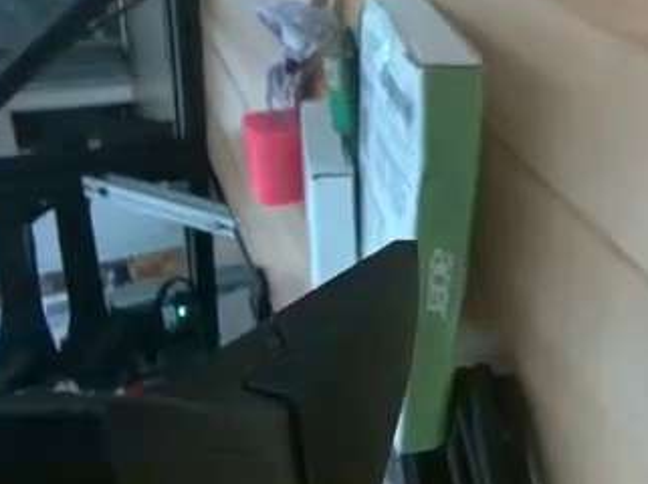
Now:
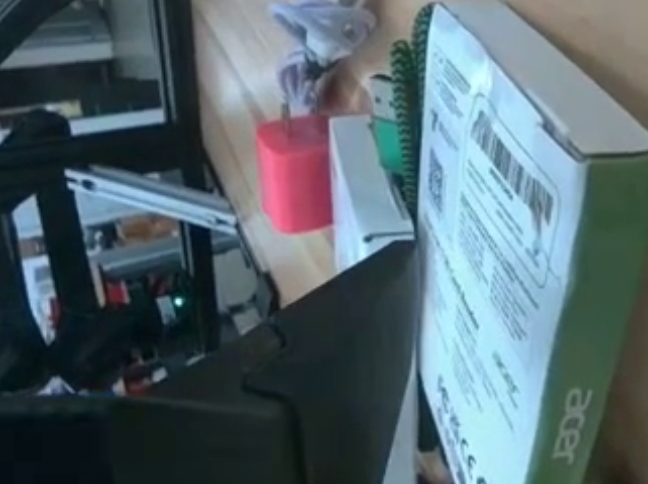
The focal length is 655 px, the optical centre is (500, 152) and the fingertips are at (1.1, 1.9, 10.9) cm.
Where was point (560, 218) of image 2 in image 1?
[416, 115]
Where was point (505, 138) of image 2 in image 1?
[394, 74]
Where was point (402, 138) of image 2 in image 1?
[347, 103]
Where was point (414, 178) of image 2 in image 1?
[356, 134]
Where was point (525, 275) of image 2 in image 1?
[404, 168]
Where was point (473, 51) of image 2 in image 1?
[384, 20]
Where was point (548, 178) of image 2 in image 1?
[410, 90]
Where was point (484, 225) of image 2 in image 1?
[386, 146]
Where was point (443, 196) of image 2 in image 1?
[368, 138]
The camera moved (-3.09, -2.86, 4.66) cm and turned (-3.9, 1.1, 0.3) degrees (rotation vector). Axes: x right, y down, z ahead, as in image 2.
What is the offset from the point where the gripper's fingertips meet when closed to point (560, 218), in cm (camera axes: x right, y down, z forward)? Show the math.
Match in image 1: (416, 115)
Lens distortion: small
With the camera's turn undone = (416, 115) rotated by (3.9, -1.1, -0.3) degrees = (402, 70)
Shift in x = 402 - 560 = -158 px
Pixels from centre = 402 - 500 = -98 px
Depth = (focal length * move right - pixels from centre * move ahead) / shift = (655 * (-3.09) - (-98) * 4.66) / (-158) = (-2023.95 - (-456.68)) / (-158) = -1567.27 / (-158) = 9.9 cm
Right of the camera = (x - centre x) * depth / focal length = (560 - 500) * 9.9 / 655 = 0.9 cm
Down from the camera = (y - centre y) * depth / focal length = (218 - 152) * 9.9 / 655 = 1.0 cm
Offset = (right, down, depth) - fingertips = (0.9, 1.0, 9.9) - (1.1, 1.9, 10.9) = (-0.2, -0.9, -1.0) cm
Between the fingers? maybe
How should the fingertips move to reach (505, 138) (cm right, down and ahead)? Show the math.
Match in image 1: (394, 74)
Lens distortion: small
With the camera's turn undone = (394, 74) rotated by (3.9, -1.1, -0.3) degrees = (379, 29)
Shift in x = 379 - 505 = -126 px
Pixels from centre = 379 - 500 = -121 px
Depth = (focal length * move right - pixels from centre * move ahead) / shift = (655 * (-3.09) - (-121) * 4.66) / (-126) = (-2023.95 - (-563.86)) / (-126) = -1460.09 / (-126) = 11.6 cm
Right of the camera = (x - centre x) * depth / focal length = (505 - 500) * 11.6 / 655 = 0.1 cm
Down from the camera = (y - centre y) * depth / focal length = (138 - 152) * 11.6 / 655 = -0.2 cm
Offset = (right, down, depth) - fingertips = (0.1, -0.2, 11.6) - (1.1, 1.9, 10.9) = (-1.0, -2.1, 0.7) cm
Between the fingers? maybe
